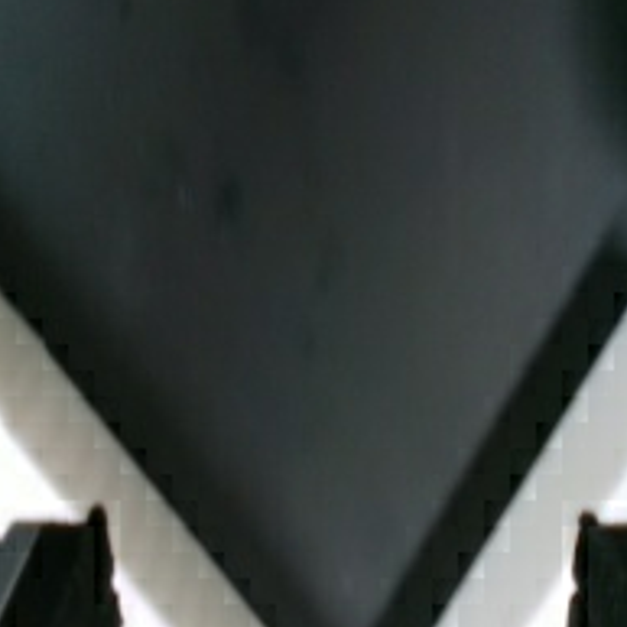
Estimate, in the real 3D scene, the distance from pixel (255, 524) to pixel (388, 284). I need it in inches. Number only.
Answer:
2.8
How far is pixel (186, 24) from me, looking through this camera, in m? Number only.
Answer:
0.160
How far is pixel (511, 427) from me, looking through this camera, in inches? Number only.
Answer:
7.5
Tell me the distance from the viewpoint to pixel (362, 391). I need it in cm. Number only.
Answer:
18.6
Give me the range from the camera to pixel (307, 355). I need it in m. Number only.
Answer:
0.182
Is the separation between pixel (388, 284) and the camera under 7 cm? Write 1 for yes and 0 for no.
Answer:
0
